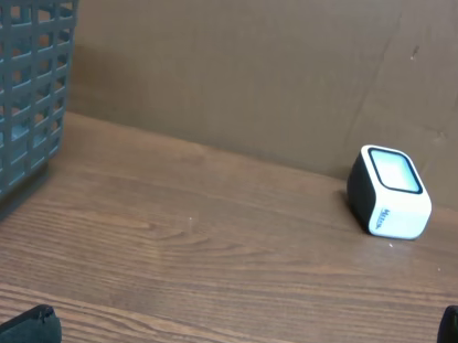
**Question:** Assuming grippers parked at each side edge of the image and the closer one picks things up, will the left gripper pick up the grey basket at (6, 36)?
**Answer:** Yes.

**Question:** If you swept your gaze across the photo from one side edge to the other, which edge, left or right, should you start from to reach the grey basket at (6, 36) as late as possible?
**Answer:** Right.

